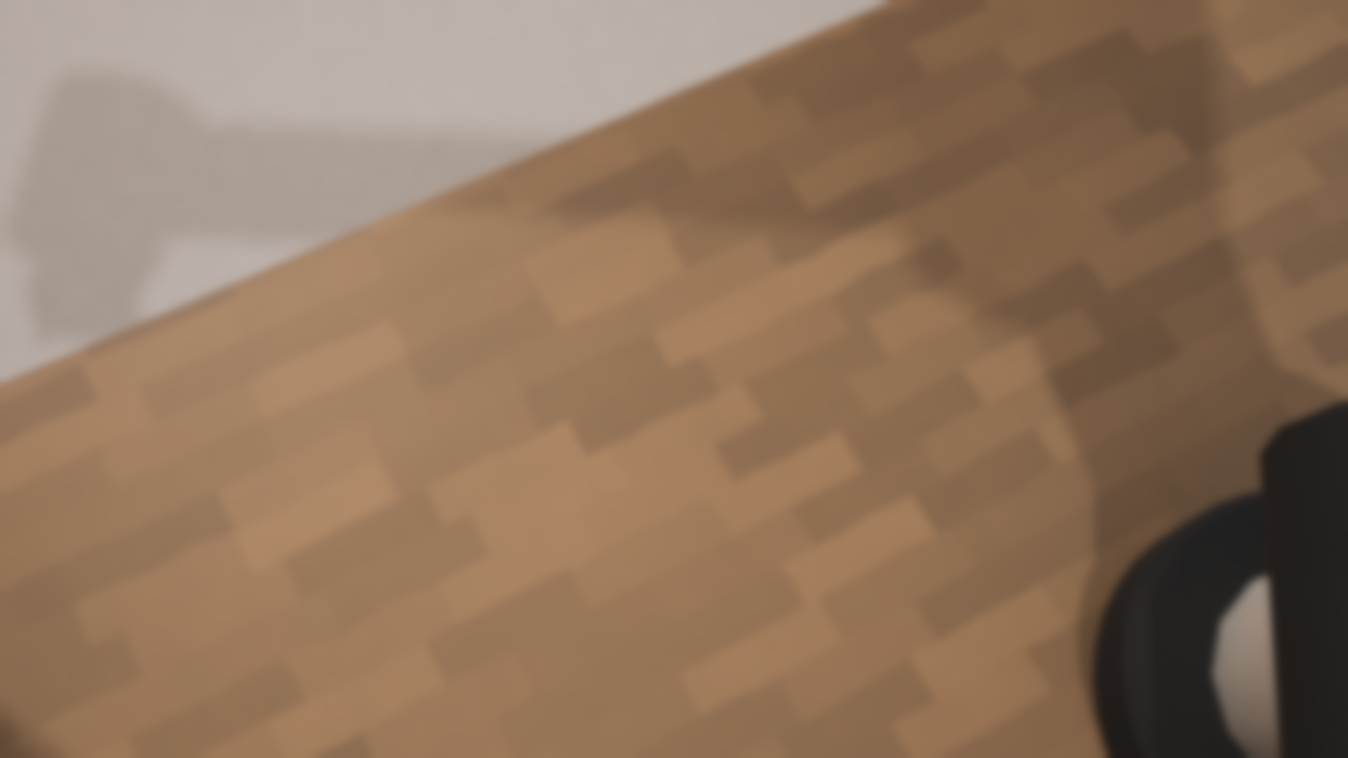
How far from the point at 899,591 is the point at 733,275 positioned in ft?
0.422

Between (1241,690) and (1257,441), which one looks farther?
(1257,441)

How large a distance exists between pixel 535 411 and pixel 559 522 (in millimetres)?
41

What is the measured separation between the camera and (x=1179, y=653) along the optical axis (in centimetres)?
40.9

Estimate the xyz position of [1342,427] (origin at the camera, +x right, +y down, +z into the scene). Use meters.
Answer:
(0.170, 0.012, 0.336)

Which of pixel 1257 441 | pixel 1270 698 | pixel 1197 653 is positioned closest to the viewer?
pixel 1270 698

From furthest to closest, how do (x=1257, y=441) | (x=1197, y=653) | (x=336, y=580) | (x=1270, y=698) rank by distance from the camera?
(x=1257, y=441) > (x=336, y=580) > (x=1197, y=653) > (x=1270, y=698)

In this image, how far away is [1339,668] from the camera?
0.321 metres

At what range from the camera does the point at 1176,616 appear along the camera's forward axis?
413 millimetres

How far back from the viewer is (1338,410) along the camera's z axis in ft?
1.111

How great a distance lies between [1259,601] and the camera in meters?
0.393

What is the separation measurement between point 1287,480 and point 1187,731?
0.307 feet

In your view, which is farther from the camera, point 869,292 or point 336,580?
point 869,292

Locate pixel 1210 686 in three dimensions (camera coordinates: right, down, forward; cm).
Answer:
(16.4, 9.4, 40.6)

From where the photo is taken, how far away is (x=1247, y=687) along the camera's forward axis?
15.25 inches

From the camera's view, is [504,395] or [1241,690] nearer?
[1241,690]

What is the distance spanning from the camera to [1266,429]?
0.476m

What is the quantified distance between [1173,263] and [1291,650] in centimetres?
19.8

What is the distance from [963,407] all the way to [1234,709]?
0.134 meters

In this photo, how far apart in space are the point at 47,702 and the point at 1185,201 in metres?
0.439

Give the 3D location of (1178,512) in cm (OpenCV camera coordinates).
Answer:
(17.6, 4.7, 46.3)

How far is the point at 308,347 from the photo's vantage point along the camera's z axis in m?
0.466

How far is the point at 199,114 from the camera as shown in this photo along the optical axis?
135.3 centimetres
